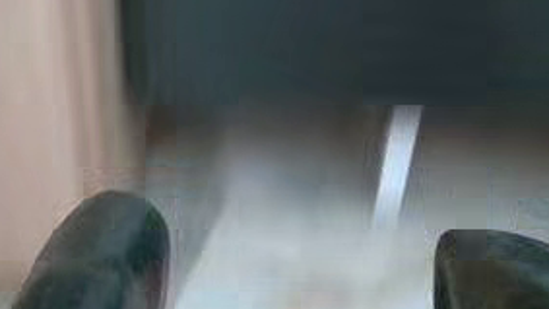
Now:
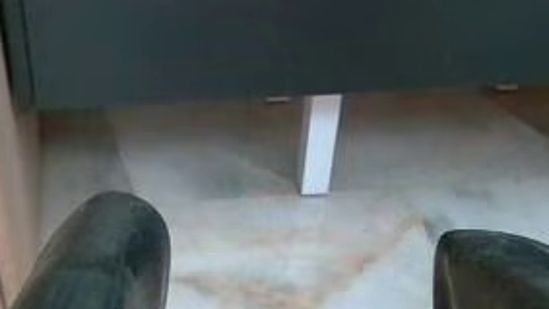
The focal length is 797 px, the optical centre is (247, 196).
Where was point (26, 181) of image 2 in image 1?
[130, 164]
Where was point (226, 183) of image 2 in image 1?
[309, 186]
